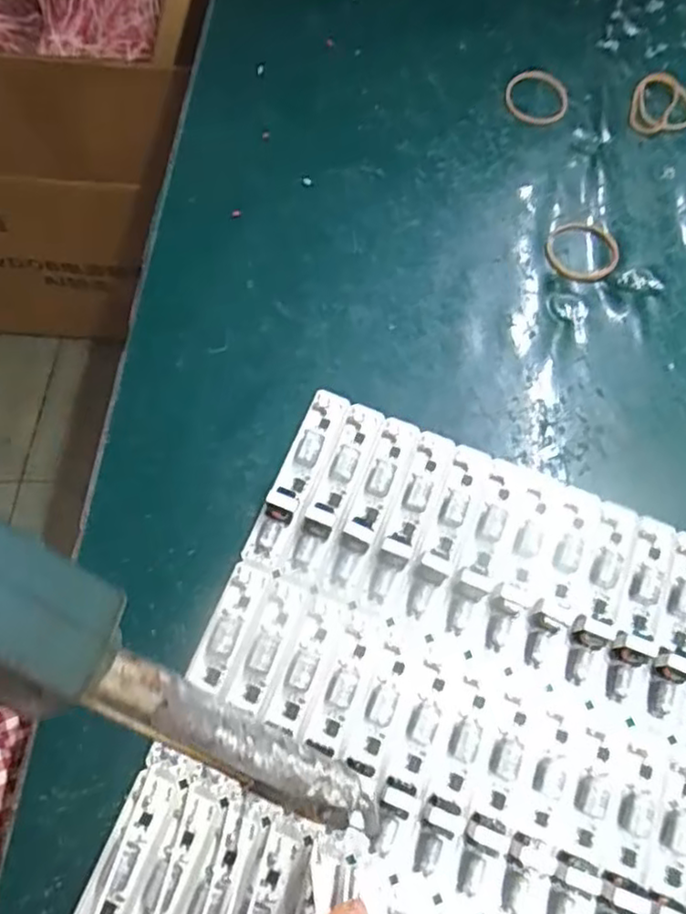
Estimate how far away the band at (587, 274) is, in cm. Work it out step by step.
Edges: (545, 253), (620, 253)
Actual span ~ 3.3 cm
Span in the image = 620 - 545 = 75 px
Focal length ~ 690 px
Depth = focal length * actual span / span in the image = 690 * 3.3 / 75 = 30.4 cm
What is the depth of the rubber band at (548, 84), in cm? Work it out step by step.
Edges: (504, 98), (568, 98)
Actual span ~ 3.1 cm
Span in the image = 568 - 504 = 64 px
Depth = focal length * actual span / span in the image = 690 * 3.1 / 64 = 33.4 cm
